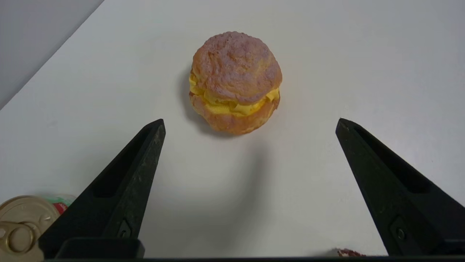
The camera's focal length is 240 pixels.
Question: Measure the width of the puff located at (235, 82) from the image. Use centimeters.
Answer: about 7 centimeters

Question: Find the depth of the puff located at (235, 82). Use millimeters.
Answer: about 162 millimeters

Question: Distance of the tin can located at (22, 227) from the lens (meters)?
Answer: about 0.18 meters

